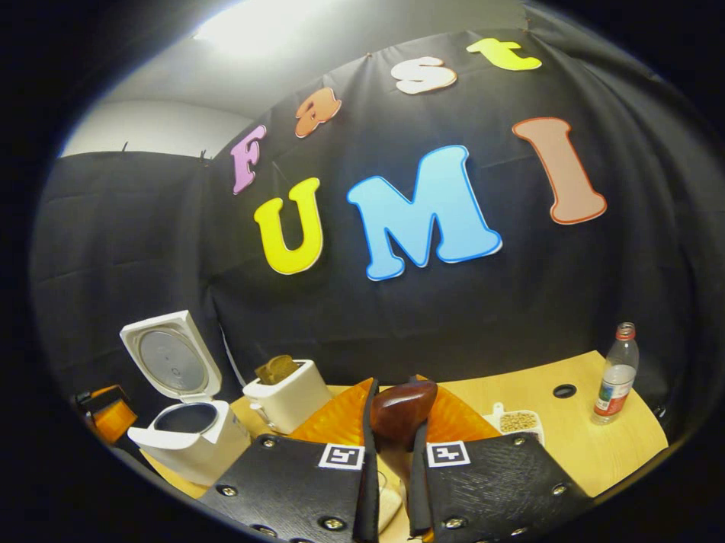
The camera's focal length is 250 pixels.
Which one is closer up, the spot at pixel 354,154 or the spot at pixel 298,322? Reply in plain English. the spot at pixel 354,154
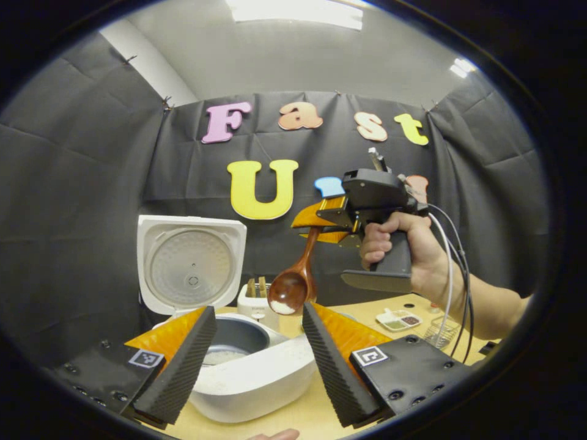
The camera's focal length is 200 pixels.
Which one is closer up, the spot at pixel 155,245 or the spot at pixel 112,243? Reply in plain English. the spot at pixel 155,245
